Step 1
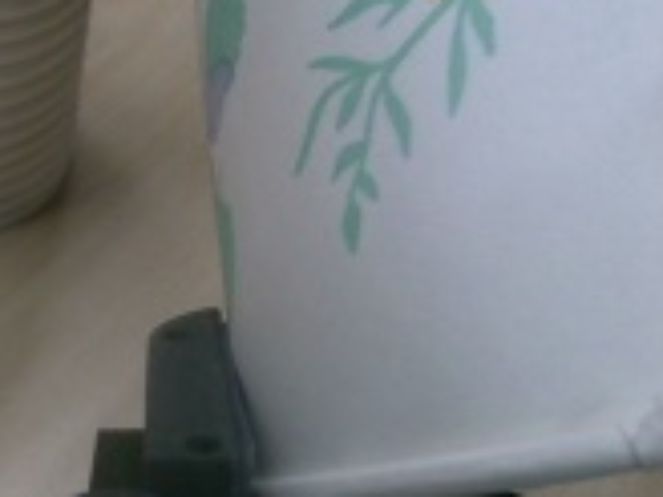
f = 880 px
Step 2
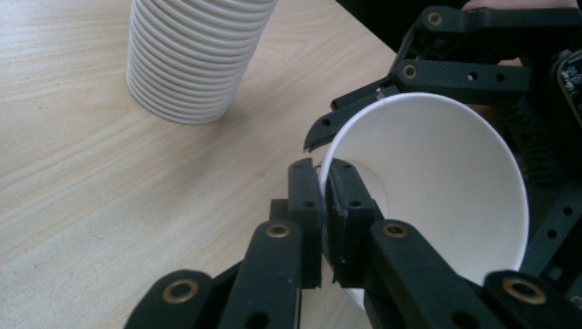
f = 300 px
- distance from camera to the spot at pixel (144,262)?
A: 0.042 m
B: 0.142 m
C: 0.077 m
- B
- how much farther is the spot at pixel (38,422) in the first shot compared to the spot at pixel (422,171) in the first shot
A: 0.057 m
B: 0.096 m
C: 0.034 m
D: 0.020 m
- B
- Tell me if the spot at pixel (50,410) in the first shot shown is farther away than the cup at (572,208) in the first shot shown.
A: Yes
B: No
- A
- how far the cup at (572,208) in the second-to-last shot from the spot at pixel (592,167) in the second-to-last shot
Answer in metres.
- 0.004 m.
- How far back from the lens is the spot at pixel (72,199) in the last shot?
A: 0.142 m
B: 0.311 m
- A
